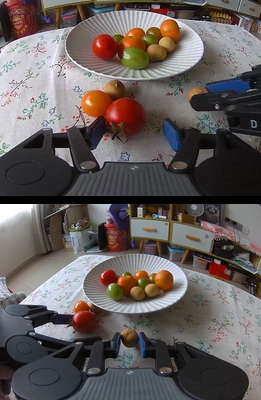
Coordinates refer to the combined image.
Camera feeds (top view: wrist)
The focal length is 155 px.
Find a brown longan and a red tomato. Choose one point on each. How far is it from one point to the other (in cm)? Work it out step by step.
Brown longan: pixel (115, 89), depth ≈ 17.0 cm
Red tomato: pixel (125, 116), depth ≈ 13.5 cm
Difference across the image ≈ 2.7 cm
Depth difference = 17.0 - 13.5 = 3.5 cm
Straight-line distance = √(difference across the image² + depth difference²) = √(2.7² + 3.5²) = 4.4 cm
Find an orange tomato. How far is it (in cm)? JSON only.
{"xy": [96, 103], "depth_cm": 15.3}
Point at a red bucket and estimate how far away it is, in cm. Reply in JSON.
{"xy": [21, 20], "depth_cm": 87.9}
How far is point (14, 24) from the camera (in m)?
0.870
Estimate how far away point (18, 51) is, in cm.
26.1
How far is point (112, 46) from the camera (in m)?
0.194
